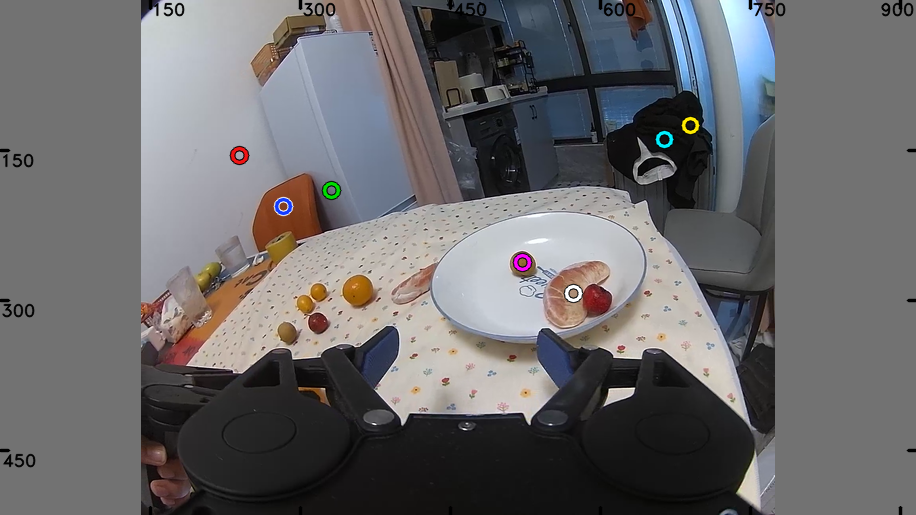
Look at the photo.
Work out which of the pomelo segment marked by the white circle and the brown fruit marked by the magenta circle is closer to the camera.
Going with the pomelo segment.

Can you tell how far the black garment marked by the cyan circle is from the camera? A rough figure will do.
Roughly 835 mm from the viewpoint.

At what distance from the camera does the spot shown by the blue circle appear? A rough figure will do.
Roughly 1177 mm.

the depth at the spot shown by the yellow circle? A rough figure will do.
I'd say 759 mm.

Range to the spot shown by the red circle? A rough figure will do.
1082 mm from the camera.

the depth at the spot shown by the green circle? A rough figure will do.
It's about 1128 mm away.

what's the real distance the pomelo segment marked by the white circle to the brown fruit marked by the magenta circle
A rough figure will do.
Estimated: 74 mm.

